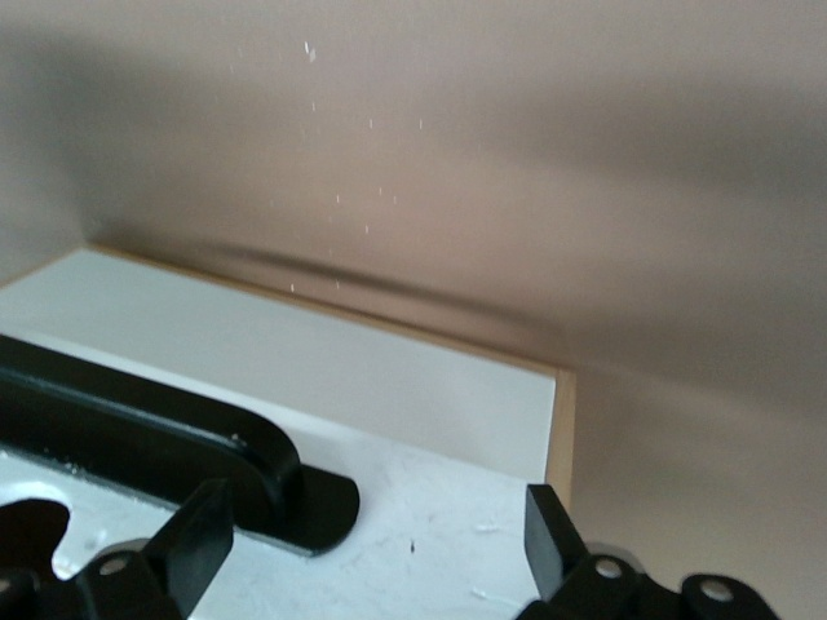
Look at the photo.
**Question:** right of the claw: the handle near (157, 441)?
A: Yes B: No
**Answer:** B

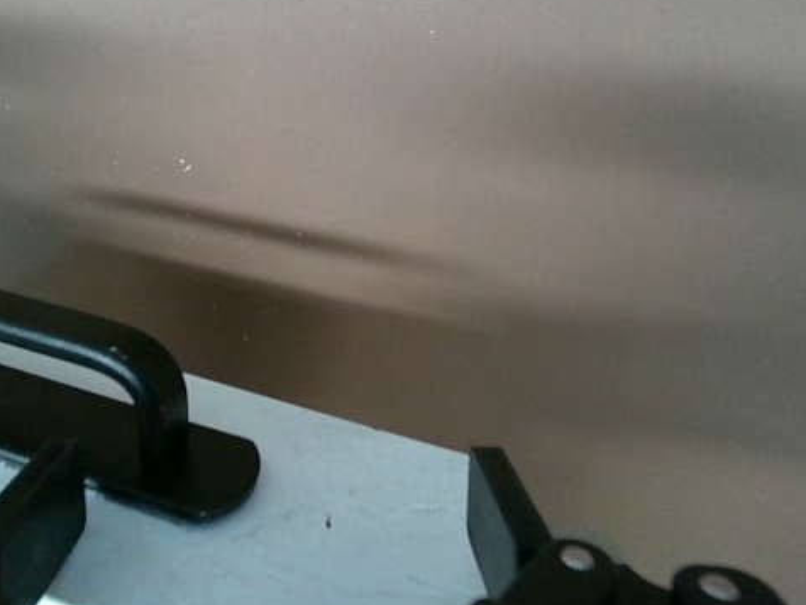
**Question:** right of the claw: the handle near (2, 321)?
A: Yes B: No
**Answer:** B

